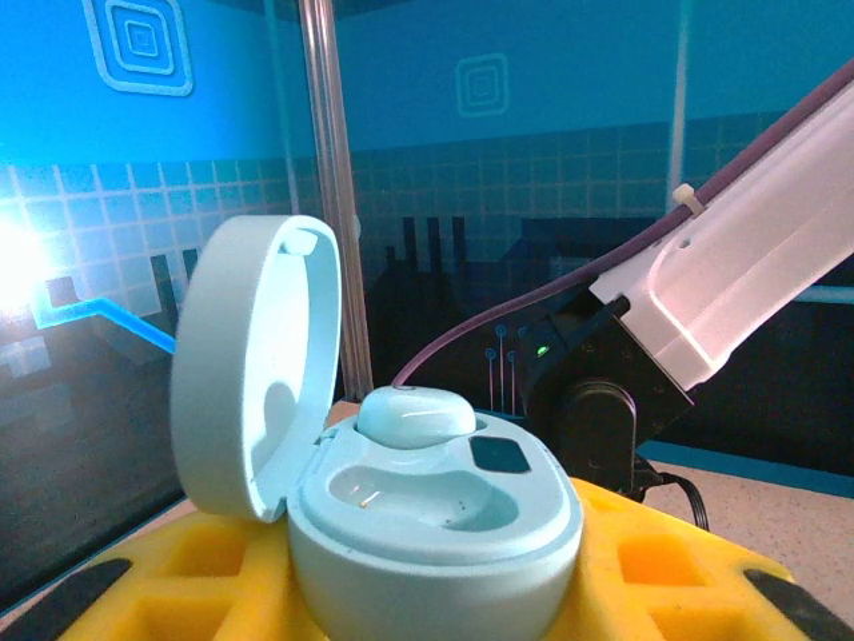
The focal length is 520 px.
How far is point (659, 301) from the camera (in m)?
0.220
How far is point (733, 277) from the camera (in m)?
0.216
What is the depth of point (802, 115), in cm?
21.4
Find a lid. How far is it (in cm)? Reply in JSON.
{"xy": [259, 301], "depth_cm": 5.4}
